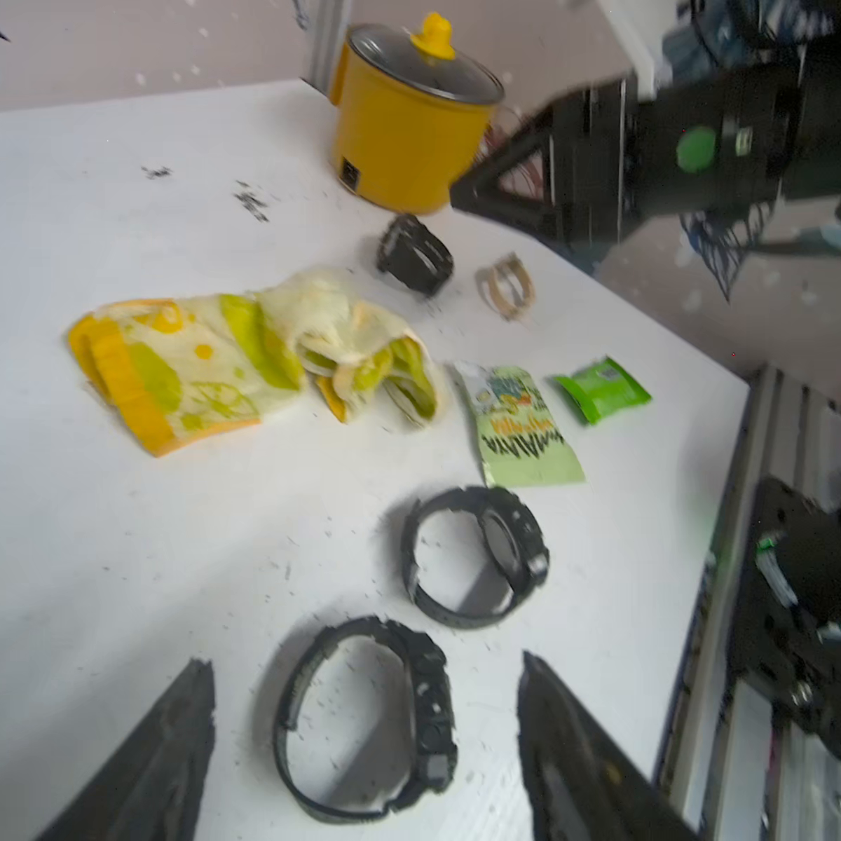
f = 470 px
Which answer, left or right, is the true side of the gripper where the black rubber-strapped wristwatch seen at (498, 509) sits in the camera view? Right.
Which way, left or right, should a helper shove the black rubber-strapped wristwatch, as seen by the camera, so the gap between it and the gripper grows? Right.
